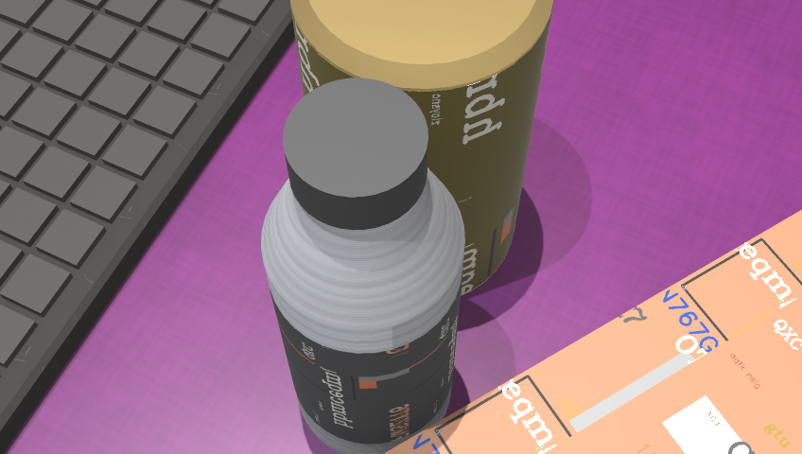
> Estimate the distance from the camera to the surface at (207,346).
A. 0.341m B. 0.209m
A
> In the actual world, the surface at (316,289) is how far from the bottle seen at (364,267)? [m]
0.014m
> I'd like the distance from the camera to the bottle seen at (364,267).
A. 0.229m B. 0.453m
A
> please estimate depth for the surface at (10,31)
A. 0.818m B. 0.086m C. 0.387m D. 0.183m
C
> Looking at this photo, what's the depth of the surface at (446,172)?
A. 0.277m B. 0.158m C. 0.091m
A
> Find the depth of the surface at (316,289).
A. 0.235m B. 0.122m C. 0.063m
A
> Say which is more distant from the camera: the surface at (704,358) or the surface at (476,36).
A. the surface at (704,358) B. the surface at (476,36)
A
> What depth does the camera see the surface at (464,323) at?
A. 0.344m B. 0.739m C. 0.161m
A
